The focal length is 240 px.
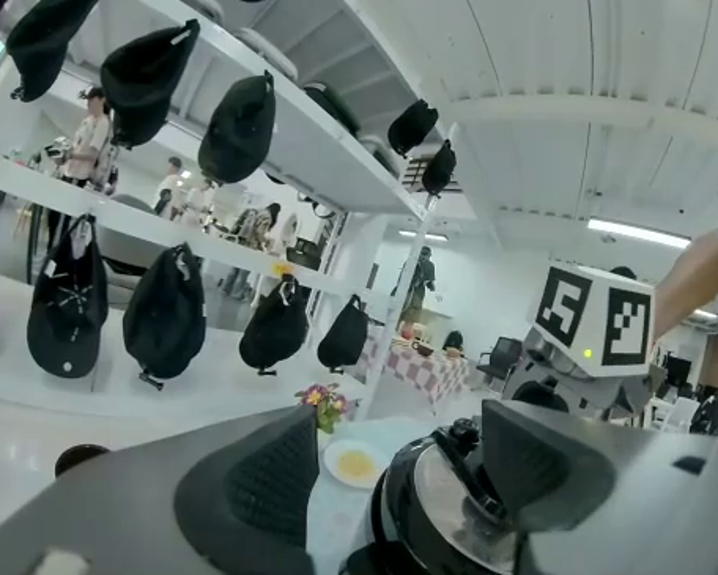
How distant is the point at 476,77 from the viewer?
140.6 centimetres

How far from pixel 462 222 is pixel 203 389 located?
441.9cm

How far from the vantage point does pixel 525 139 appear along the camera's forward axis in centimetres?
177.0

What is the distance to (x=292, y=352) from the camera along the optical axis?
63.6 cm

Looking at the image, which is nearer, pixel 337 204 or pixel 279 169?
pixel 279 169

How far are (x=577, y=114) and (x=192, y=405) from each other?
254.4 cm

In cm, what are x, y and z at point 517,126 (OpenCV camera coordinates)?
(143.2, -155.0, 167.9)

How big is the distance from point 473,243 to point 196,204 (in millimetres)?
5387

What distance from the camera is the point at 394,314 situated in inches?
40.89

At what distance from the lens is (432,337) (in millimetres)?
4261

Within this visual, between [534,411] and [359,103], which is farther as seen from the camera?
[359,103]

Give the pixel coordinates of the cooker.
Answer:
[435, 534]

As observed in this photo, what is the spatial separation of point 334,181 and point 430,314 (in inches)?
149.60

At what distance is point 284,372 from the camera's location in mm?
914

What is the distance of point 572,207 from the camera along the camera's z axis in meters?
2.278

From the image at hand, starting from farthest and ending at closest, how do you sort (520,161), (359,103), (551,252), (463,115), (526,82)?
(551,252), (520,161), (463,115), (526,82), (359,103)

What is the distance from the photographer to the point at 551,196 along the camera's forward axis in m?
2.333

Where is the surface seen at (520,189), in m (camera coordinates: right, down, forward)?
(2.087, -1.321, 2.558)
